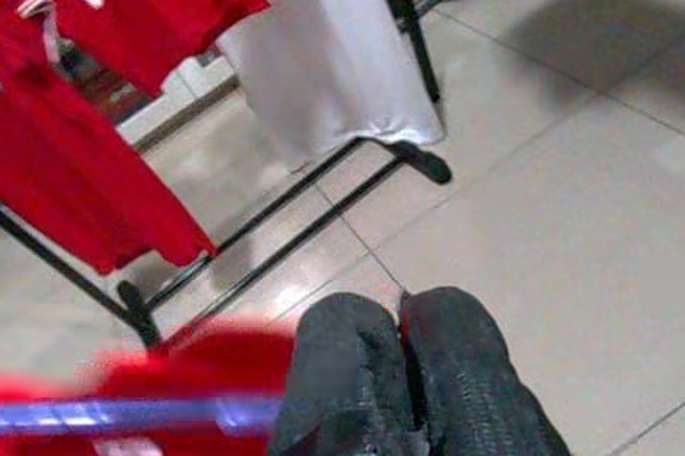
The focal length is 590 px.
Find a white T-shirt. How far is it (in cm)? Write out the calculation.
Position in the image: (324, 66)
Edges: (239, 79), (388, 11)
Apparent size = sqrt((388 - 239)^2 + (79 - 11)^2) = 164 px
True size ≈ 28.6 cm
Distance from the camera = focal length * true size / apparent size = 590 * 28.6 / 164 = 102.9 cm
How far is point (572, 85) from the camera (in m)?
1.054
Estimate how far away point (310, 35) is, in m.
0.983
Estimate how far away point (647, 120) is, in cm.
94.6
